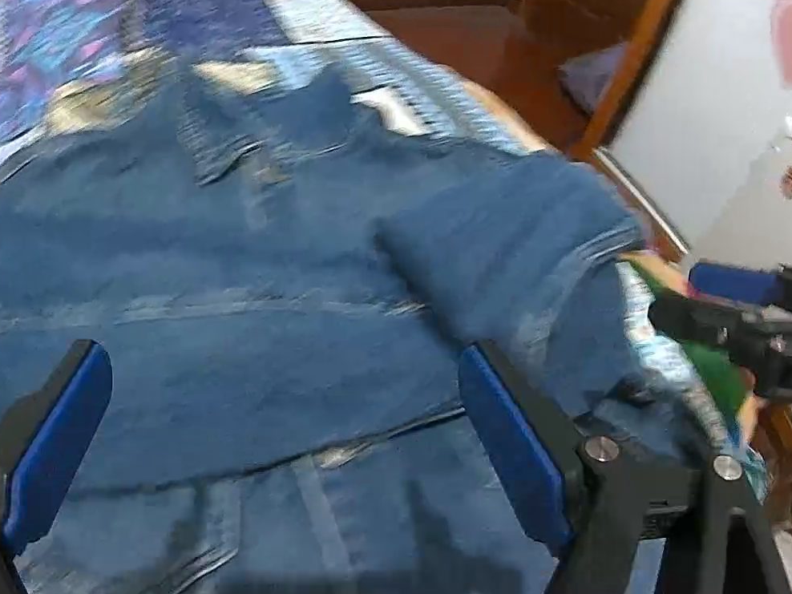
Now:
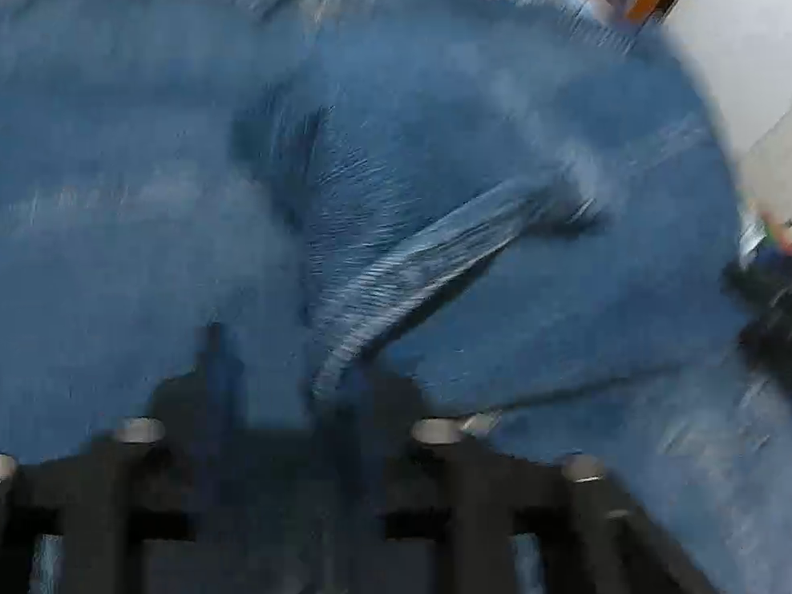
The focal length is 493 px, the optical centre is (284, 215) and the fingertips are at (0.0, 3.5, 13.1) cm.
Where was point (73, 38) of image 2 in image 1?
[87, 196]
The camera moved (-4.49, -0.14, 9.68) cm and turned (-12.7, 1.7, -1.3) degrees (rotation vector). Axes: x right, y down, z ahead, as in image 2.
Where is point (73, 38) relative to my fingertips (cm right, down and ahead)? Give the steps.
Same point in image 1: (87, 196)
Lens distortion: too large to triangulate
Depth ~ 20.5 cm
Right of the camera ~ -9.9 cm
Down from the camera ~ -8.3 cm
From the fingertips = (right, down, depth) - fingertips = (-9.9, -8.3, 20.5) - (0.0, 3.5, 13.1) = (-9.9, -11.8, 7.4) cm
Is that point where the fingertips would close? no
